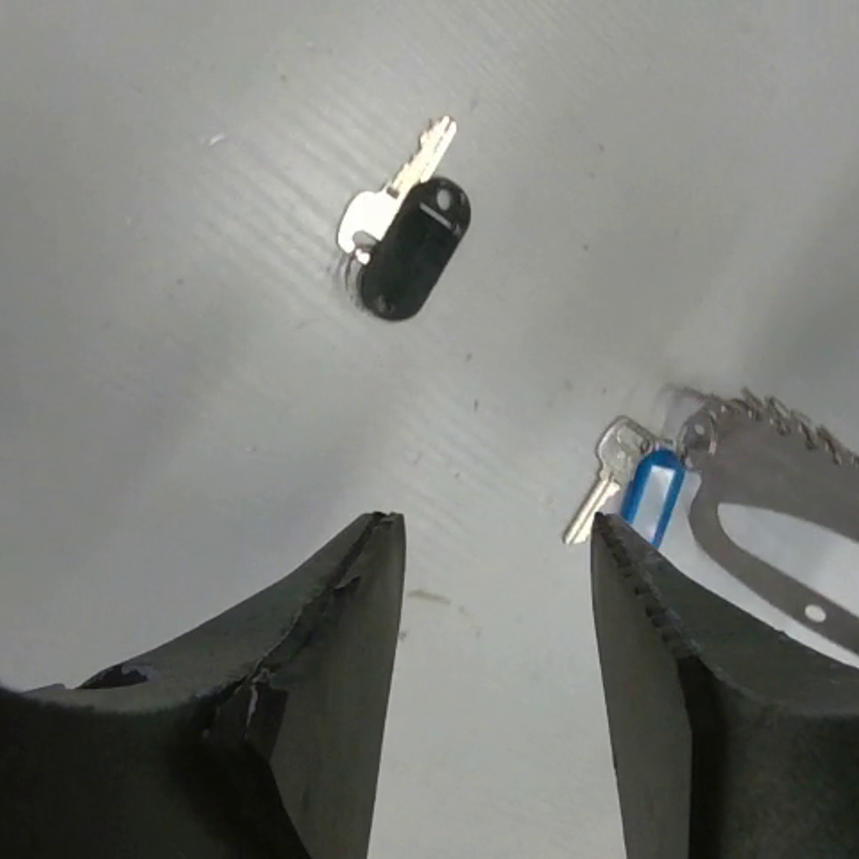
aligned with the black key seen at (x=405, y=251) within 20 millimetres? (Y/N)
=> N
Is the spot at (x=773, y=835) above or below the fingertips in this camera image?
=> below
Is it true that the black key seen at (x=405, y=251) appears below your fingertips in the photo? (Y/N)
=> N
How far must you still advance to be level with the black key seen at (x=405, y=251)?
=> 12.2 centimetres
